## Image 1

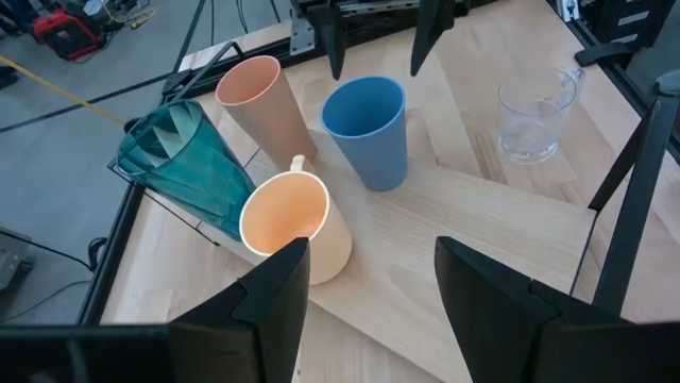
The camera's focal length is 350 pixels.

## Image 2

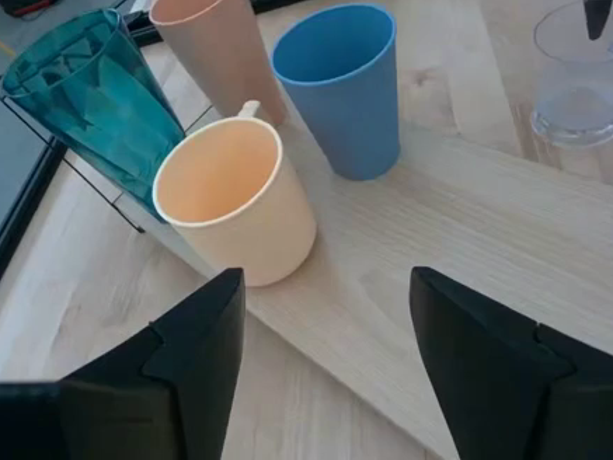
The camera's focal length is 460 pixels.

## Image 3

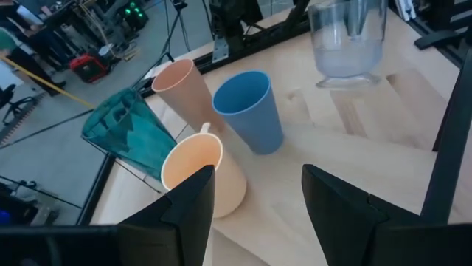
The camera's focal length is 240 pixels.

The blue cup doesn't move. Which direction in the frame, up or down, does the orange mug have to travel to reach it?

up

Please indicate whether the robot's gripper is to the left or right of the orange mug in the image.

right

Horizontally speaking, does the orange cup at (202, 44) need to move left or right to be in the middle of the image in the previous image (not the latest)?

right

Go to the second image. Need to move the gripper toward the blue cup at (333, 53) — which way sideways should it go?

right

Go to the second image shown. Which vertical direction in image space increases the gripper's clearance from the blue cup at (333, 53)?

down

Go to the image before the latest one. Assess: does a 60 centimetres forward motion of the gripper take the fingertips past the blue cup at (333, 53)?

yes

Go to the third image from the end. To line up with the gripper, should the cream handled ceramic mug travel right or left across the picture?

right

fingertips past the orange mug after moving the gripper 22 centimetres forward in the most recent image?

yes

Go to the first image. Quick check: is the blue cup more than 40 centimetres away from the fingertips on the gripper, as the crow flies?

no

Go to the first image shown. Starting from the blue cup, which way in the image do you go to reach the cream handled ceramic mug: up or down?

down

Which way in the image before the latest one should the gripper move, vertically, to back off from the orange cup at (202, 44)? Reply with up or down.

down

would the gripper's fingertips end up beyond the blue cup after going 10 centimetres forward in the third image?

no

